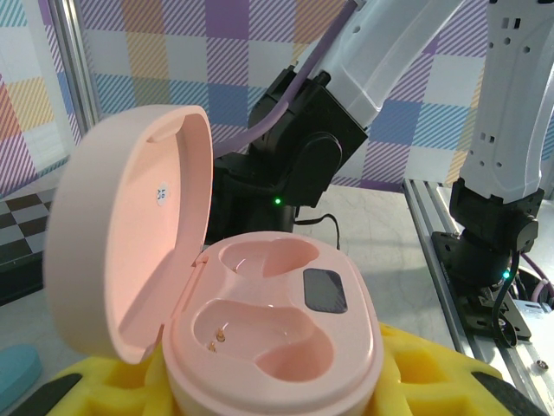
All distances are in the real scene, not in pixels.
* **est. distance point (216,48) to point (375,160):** 40.3 centimetres
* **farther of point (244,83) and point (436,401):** Point (244,83)
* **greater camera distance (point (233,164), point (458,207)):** Point (458,207)
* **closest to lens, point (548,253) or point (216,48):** Point (548,253)
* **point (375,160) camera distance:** 73.3 centimetres
